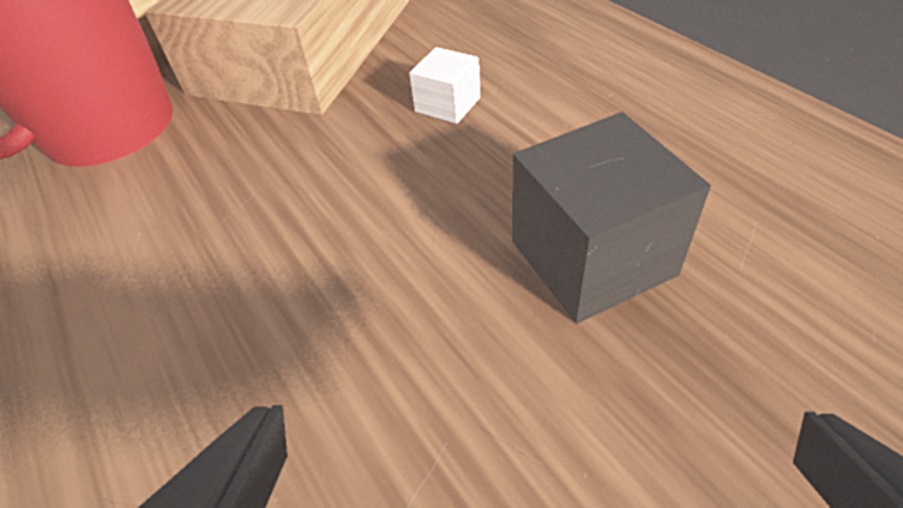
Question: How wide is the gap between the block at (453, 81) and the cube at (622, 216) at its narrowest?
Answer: 8.4cm.

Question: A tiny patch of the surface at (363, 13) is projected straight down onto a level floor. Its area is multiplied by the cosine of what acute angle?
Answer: 90°.

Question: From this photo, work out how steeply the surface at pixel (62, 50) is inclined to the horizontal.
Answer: 88°.

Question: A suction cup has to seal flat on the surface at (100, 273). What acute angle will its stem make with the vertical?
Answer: 0°.

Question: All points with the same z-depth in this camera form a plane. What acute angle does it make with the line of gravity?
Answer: 49°.

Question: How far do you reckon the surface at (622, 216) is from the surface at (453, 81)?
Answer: 13.3cm.

